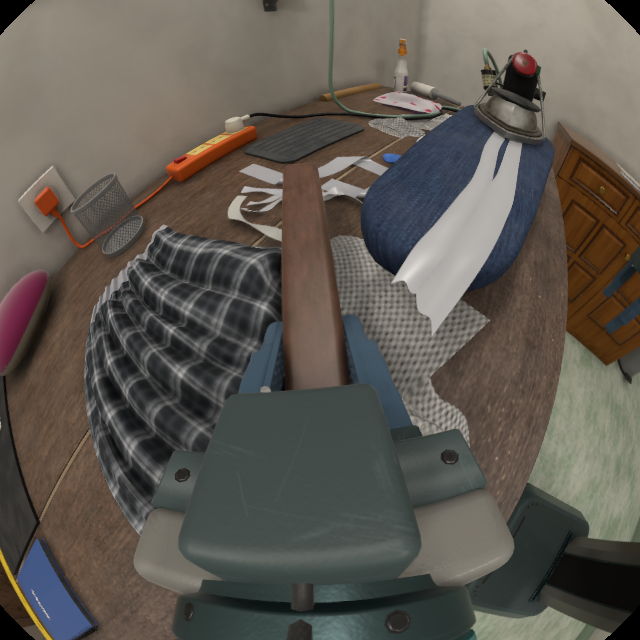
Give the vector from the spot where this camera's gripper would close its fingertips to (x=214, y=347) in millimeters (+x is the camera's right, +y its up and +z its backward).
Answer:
(-73, -14, -7)

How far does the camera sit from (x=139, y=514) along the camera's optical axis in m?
0.12

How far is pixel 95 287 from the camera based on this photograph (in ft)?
0.86

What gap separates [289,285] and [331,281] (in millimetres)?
25

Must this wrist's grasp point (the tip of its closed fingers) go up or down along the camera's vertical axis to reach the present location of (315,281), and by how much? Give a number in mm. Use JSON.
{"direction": "up", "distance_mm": 30}

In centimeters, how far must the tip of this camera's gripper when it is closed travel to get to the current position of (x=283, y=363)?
3.9

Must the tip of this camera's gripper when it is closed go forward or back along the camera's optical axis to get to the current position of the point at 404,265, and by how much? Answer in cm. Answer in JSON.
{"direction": "back", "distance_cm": 5.7}

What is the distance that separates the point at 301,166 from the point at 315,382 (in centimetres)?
20.1

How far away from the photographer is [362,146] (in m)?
0.38

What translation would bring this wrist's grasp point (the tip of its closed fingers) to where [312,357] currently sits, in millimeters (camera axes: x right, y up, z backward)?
(0, -13, 36)

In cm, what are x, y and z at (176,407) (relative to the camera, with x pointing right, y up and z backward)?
(-10.2, -6.2, -15.7)

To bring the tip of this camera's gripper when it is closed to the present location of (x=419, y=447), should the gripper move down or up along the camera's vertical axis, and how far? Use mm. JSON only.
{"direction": "down", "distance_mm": 25}

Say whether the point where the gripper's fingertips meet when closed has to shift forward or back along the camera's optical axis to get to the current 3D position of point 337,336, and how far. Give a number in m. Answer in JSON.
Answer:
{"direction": "back", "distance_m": 0.030}

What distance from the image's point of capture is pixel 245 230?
0.28 m

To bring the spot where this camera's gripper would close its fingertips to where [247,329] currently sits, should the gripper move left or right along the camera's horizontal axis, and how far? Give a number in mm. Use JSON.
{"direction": "left", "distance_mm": 50}

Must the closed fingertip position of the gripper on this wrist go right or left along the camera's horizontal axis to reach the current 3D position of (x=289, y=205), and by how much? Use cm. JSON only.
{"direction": "left", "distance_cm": 2.0}

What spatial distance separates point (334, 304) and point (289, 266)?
0.131 feet

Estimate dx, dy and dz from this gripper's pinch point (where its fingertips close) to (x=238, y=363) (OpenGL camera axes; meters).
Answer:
(-0.055, -0.025, -0.008)

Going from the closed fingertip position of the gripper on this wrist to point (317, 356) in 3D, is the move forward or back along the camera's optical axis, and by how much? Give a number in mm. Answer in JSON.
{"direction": "back", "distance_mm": 35}

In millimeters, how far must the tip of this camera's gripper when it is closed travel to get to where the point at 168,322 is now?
124
